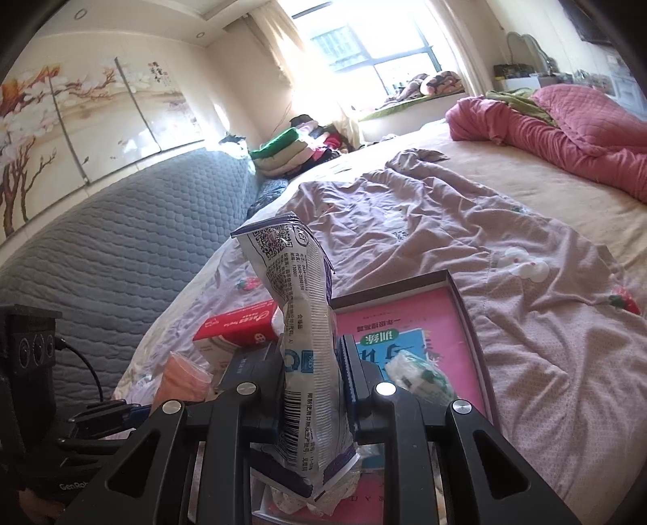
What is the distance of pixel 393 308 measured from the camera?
0.335 meters

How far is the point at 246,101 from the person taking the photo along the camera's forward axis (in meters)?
2.356

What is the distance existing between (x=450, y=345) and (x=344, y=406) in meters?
0.214

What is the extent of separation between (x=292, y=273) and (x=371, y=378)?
47mm

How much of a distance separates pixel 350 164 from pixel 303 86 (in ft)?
5.394

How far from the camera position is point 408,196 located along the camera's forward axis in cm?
60.6

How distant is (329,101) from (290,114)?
516mm

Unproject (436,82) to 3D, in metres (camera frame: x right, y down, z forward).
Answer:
(1.329, -2.210, 1.954)

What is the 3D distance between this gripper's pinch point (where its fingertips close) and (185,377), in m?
0.100

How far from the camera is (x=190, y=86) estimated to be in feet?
5.138

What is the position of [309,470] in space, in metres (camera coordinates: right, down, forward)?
(-0.003, 0.070, 0.070)

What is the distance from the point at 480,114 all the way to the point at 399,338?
93.6cm

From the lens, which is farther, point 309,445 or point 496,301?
point 496,301

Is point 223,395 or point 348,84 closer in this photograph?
point 223,395

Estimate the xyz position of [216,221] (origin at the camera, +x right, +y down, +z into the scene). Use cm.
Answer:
(-54.8, -29.5, 122.8)

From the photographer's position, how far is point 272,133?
2.533 meters

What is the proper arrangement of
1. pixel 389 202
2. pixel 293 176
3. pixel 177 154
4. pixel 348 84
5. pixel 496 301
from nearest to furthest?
pixel 496 301
pixel 389 202
pixel 177 154
pixel 293 176
pixel 348 84

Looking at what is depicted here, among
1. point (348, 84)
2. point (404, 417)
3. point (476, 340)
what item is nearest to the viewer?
point (404, 417)

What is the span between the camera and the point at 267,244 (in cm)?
9.5

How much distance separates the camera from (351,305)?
368 millimetres

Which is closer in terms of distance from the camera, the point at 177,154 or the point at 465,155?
the point at 465,155

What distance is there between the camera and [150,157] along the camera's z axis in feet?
3.732

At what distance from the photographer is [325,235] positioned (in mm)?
643

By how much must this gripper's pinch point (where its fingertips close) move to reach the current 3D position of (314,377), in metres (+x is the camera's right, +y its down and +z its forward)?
(-0.003, -0.003, -0.051)

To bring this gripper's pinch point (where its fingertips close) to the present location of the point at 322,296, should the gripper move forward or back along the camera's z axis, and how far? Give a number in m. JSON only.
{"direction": "back", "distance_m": 0.036}

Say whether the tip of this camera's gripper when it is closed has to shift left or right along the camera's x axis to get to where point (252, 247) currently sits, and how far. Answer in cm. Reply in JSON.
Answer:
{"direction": "left", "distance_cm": 2.8}

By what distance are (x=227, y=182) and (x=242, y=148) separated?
54.4 cm
